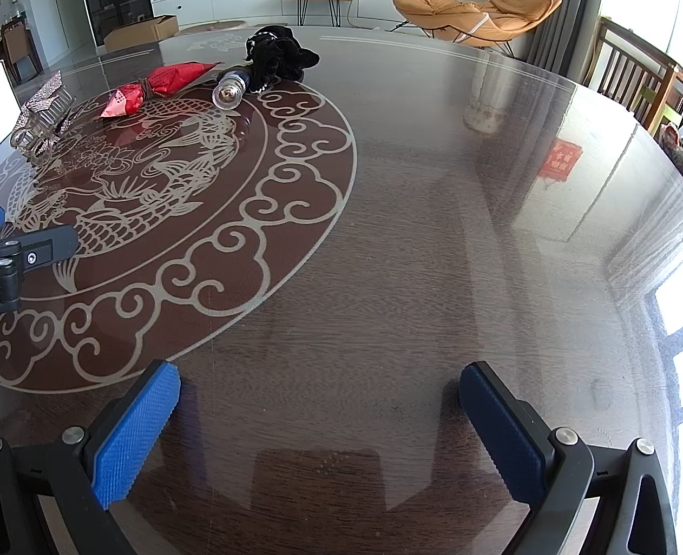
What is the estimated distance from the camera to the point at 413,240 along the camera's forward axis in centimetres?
15.7

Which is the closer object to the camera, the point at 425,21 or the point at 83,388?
the point at 83,388

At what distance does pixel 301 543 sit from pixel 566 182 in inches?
10.56

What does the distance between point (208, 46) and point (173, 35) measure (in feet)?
8.92

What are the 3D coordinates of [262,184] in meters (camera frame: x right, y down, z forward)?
(-0.043, -0.051, 0.175)

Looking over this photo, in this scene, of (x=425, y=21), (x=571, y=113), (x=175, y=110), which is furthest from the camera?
(x=425, y=21)

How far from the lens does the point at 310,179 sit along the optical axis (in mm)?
179

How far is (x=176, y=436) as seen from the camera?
99 mm

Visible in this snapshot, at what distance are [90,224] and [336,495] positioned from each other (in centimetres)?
18.8

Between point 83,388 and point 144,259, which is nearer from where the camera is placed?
point 83,388

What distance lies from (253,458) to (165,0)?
337.3cm

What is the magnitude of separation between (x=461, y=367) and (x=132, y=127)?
28.5 centimetres

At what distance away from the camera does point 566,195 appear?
7.56 inches

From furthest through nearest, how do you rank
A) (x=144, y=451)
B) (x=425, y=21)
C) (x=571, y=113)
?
(x=425, y=21) → (x=571, y=113) → (x=144, y=451)

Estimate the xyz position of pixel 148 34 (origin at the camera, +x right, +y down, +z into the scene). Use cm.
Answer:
(-153.4, -199.5, 183.4)

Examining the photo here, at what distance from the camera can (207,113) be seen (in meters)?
0.22

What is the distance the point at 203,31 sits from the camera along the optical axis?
1917 millimetres

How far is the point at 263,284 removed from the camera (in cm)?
13.9

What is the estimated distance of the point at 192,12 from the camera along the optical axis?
196.7cm

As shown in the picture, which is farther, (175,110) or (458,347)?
(175,110)

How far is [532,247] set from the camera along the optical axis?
0.527 ft

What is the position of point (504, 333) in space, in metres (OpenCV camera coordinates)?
(0.071, 0.024, 0.131)

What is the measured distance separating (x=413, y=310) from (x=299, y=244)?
5.9 centimetres
